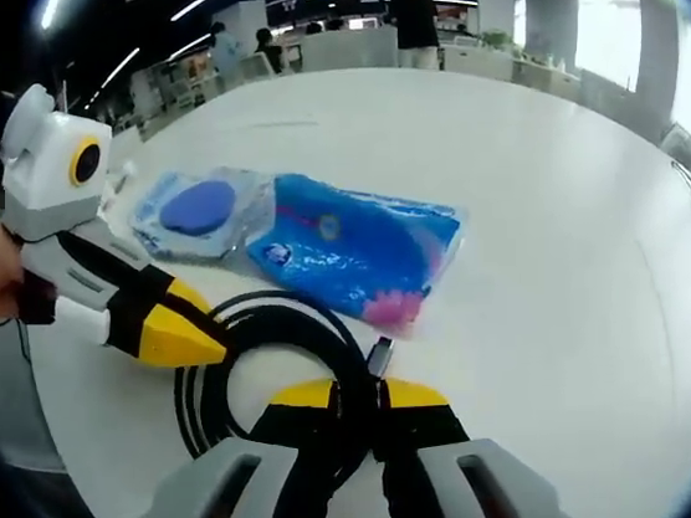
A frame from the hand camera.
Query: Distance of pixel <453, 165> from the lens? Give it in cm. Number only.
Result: 24.9
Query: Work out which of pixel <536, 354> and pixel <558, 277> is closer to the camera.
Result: pixel <536, 354>
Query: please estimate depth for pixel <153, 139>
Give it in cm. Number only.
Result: 63.0
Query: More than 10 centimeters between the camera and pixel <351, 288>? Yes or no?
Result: yes
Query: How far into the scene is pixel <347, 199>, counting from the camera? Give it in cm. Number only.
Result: 17.0
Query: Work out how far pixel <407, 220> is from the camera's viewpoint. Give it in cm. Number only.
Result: 15.6
